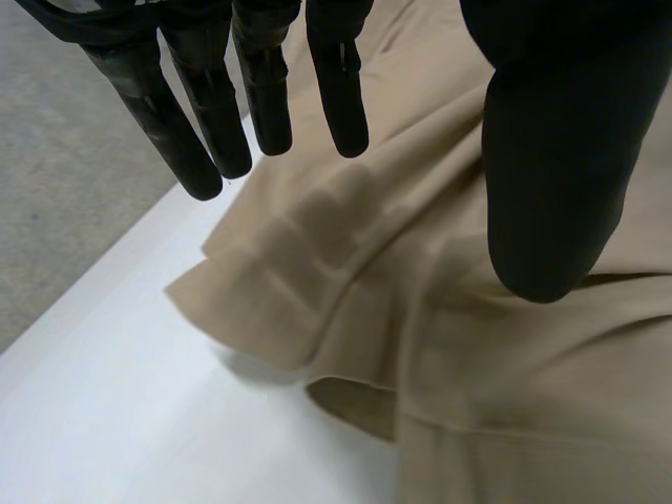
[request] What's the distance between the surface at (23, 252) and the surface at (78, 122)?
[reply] 21.8 cm or so.
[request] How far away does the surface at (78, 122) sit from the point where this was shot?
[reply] It's roughly 63.8 cm from the lens.
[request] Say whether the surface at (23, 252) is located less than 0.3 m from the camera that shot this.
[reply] no
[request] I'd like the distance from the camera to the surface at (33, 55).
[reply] That's 57.8 cm.
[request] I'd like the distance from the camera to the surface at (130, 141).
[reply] 69.8 cm.
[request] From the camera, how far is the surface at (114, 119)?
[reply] 67.3 cm.
